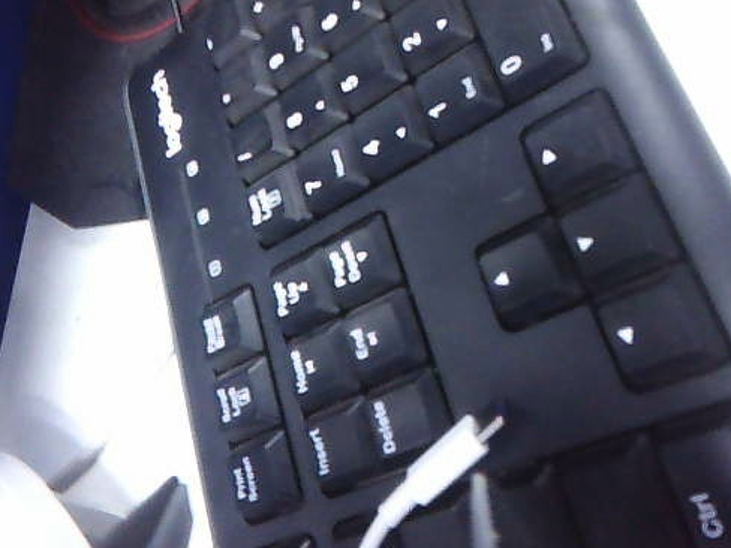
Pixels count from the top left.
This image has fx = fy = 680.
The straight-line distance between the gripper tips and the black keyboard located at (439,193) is 7.0 cm.
